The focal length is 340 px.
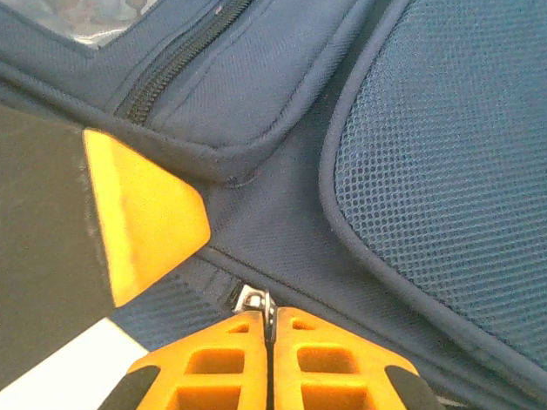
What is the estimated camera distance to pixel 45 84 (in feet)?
0.346

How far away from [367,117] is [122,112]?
76mm

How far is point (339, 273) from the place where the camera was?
4.37 inches

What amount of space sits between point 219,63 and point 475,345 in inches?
4.44

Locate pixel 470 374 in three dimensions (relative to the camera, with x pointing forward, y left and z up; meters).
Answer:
(0.104, -0.060, -0.051)

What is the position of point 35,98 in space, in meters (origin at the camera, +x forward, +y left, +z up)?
(0.108, 0.076, 0.034)

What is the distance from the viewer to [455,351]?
105 mm

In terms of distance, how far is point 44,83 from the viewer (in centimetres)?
10.6

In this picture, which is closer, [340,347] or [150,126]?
[340,347]

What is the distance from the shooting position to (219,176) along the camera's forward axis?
108 millimetres

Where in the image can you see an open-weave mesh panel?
(447,152)

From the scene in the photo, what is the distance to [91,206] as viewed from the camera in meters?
0.062

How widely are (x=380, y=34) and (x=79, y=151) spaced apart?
99 mm

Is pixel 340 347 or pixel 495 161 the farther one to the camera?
pixel 495 161

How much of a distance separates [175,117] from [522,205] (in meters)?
0.108

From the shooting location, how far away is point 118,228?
64mm

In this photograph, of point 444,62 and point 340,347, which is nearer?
point 340,347

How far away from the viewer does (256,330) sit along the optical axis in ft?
0.257
